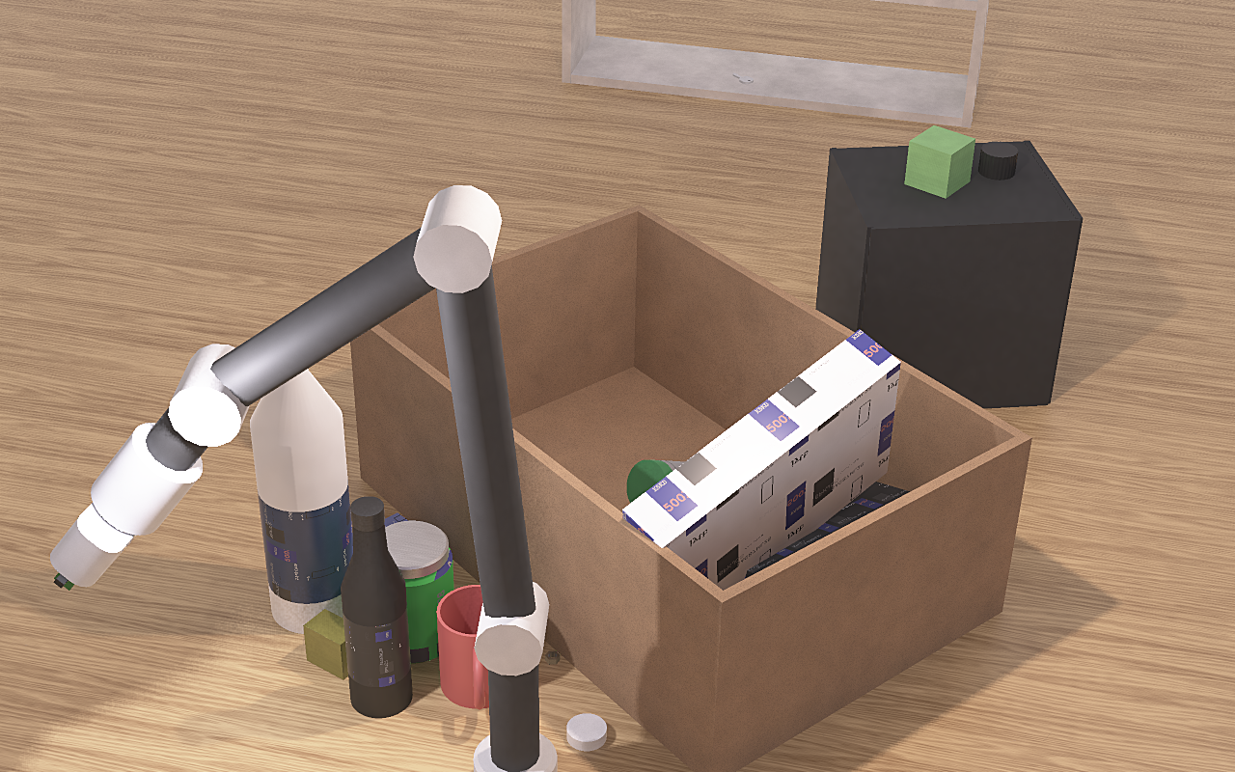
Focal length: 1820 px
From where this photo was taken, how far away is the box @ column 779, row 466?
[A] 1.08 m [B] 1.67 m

B

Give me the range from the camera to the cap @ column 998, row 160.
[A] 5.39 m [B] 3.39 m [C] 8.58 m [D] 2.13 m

D

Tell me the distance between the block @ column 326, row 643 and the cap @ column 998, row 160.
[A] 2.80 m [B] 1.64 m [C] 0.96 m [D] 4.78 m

C

